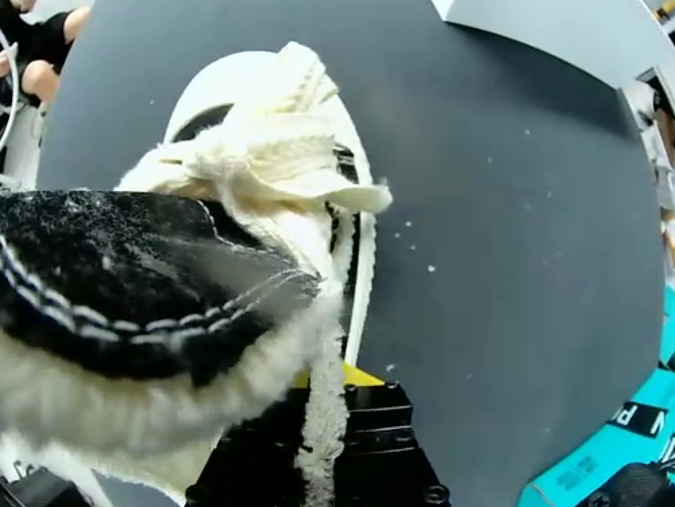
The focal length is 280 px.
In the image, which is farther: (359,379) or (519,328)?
(519,328)

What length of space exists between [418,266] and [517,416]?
13.7cm

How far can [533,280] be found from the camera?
153 millimetres

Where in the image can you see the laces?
(281,153)

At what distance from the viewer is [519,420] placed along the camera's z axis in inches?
5.81

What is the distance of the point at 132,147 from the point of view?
0.462 feet

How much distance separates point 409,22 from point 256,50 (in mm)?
117

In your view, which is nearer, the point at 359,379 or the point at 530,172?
the point at 359,379

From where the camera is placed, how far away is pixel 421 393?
0.145 metres

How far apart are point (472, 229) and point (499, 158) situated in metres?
0.055

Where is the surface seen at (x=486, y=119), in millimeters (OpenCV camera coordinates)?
(101, -90, 157)

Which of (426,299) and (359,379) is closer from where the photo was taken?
(359,379)

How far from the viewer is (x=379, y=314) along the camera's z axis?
0.478 ft

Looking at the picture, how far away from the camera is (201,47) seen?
148mm

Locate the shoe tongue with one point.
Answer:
(133, 301)

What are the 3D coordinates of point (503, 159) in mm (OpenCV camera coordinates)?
(109, -61, 156)

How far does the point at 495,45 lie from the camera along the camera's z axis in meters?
0.164

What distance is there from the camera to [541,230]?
15.6 centimetres

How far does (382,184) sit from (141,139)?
0.155 metres
